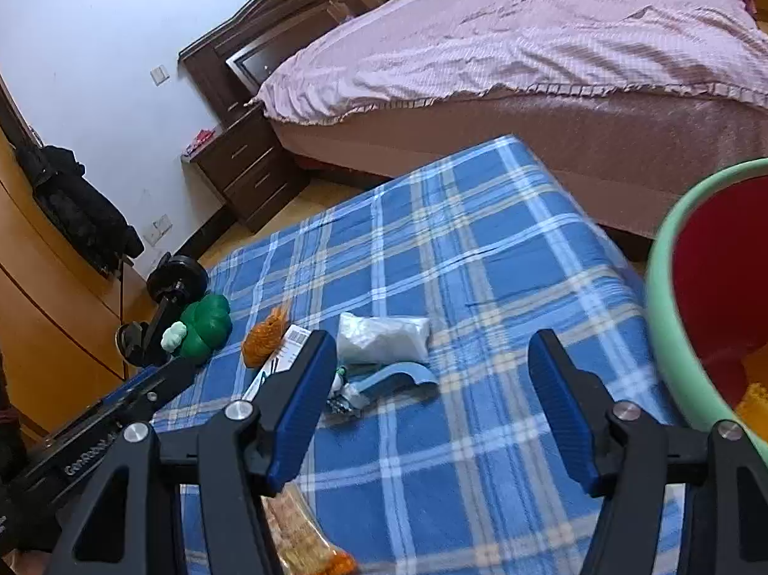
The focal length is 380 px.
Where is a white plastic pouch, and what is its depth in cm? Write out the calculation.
Location: (396, 339)
Endpoints: (383, 317), (383, 364)
Apparent size = 364 - 317 = 47 px
Real size ~ 3.3 cm
Depth = focal length * real size / apparent size = 380 * 3.3 / 47 = 26.7 cm
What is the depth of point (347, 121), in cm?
121.6
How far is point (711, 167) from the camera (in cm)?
52.3
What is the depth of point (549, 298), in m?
0.250
